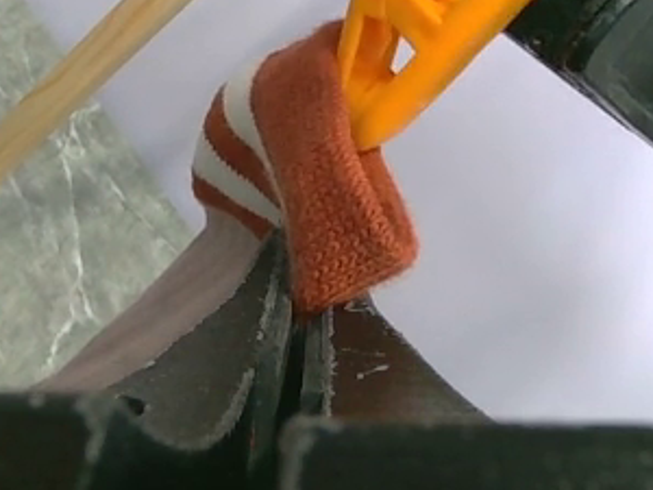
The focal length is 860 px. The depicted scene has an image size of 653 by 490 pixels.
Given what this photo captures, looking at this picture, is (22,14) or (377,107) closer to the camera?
(377,107)

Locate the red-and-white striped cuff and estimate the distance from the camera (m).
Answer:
(318,192), 0.117 m

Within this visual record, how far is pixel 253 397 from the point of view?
0.265 feet

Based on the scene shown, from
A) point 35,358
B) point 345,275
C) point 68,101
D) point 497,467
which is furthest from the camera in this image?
point 35,358

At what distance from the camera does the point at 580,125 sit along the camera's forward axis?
2.361ft

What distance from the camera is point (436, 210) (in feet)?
2.588

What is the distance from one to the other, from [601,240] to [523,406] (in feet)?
0.601

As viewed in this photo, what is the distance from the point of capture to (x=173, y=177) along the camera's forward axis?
86.0cm

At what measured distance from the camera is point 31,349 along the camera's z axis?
628mm

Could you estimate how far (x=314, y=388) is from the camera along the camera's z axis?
0.282 ft

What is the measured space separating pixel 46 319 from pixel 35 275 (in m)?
0.037

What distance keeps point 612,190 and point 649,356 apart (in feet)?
0.513

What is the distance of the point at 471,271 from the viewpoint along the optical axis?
0.798m

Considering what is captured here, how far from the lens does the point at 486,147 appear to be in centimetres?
75.4

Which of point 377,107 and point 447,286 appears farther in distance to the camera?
point 447,286

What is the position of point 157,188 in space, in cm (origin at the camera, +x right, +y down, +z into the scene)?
(-16.5, -5.7, 84.0)

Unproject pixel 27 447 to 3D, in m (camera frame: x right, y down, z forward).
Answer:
(-0.011, 0.008, 0.034)

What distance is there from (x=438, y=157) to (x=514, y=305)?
0.508 feet
